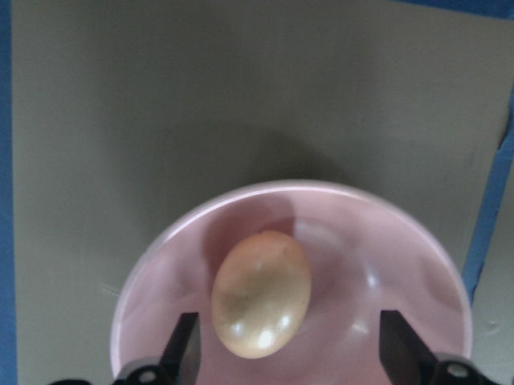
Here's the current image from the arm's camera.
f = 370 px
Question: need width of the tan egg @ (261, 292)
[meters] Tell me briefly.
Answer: The tan egg @ (261, 292) is approximately 0.044 m in width.

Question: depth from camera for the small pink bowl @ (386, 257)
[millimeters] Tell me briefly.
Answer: Along the camera's viewing axis, the small pink bowl @ (386, 257) is 160 mm out.

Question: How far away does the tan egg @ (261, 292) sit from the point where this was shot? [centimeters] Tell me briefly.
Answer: Along the camera's viewing axis, the tan egg @ (261, 292) is 15.4 cm out.

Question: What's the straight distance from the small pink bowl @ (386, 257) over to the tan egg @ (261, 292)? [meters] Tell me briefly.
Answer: distance from the small pink bowl @ (386, 257) to the tan egg @ (261, 292) is roughly 0.056 m

